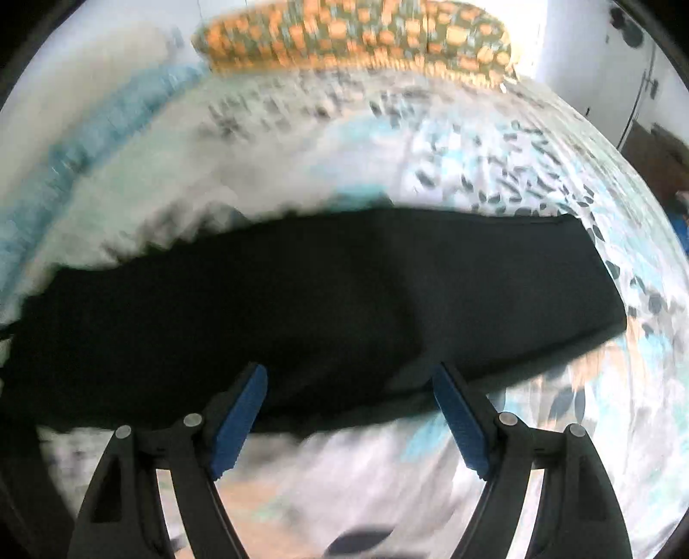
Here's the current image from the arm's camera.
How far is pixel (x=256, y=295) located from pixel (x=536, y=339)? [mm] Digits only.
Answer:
198
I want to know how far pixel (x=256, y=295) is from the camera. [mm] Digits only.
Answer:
181
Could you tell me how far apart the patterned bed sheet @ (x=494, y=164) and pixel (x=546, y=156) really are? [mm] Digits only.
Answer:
124
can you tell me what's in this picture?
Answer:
a gripper with two blue-padded fingers is reaching over a black piece of fabric laid out on a bed with a leafy printed sheet.
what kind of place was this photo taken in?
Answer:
it looks like a bedroom, with the camera looking down at a bed.
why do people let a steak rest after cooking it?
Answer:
resting helps the meat hold on to its juices when you cut it.
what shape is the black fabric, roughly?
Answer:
a long, wide strip
